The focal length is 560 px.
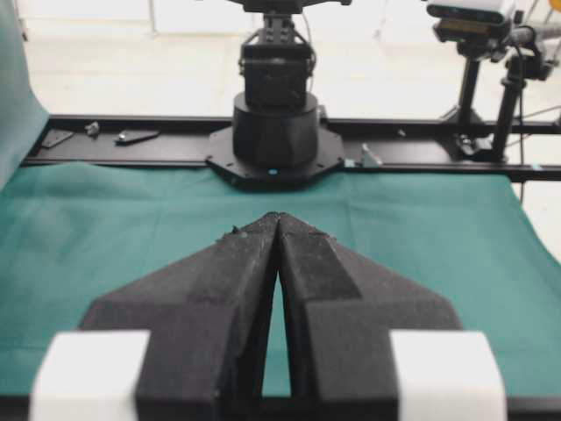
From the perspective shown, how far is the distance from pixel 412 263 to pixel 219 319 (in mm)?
518

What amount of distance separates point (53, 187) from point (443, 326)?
64.4 cm

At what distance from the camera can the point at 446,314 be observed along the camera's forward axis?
0.204 ft

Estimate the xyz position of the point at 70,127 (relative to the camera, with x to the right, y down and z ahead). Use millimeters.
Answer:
(-282, -112, 785)

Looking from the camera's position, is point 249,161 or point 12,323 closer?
point 12,323

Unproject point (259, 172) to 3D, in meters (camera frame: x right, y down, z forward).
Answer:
(-0.013, -0.041, 0.666)

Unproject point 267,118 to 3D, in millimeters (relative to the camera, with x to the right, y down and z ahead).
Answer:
(-3, -101, 638)

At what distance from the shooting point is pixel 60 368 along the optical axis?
0.053m

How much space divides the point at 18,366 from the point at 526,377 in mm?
403

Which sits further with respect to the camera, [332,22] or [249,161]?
[332,22]

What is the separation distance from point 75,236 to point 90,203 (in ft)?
0.205

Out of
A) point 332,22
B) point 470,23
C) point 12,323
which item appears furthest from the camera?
point 332,22

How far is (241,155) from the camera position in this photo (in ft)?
2.237

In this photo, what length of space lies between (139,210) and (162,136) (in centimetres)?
19.3

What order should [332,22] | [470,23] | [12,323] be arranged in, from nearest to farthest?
1. [12,323]
2. [470,23]
3. [332,22]

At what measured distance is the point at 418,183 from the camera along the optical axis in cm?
68.6

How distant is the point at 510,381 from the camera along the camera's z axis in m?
0.445

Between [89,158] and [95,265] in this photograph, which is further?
[89,158]

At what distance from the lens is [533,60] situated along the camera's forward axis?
0.735 meters

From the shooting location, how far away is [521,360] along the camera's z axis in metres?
0.463

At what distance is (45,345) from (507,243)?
46.3 cm

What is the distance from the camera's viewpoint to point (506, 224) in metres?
0.619

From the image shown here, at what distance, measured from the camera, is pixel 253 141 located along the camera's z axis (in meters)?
0.660
